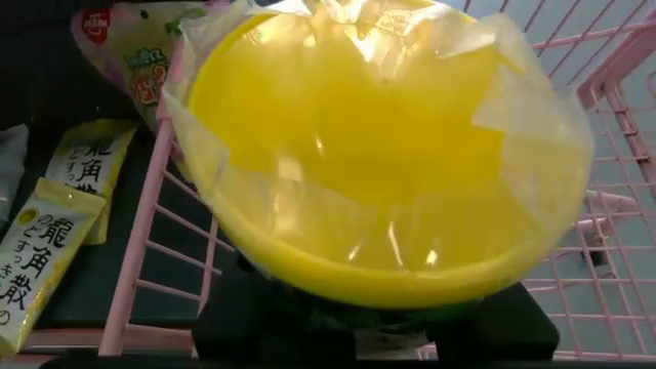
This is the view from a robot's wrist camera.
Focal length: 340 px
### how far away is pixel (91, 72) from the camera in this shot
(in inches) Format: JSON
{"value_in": 17}

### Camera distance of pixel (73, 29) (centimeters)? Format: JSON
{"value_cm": 33}

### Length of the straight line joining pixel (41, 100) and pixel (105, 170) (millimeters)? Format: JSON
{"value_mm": 148}

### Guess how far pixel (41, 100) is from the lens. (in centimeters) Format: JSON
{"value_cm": 48}

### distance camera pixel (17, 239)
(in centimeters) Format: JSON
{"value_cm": 43}

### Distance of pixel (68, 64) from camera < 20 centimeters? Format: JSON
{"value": false}

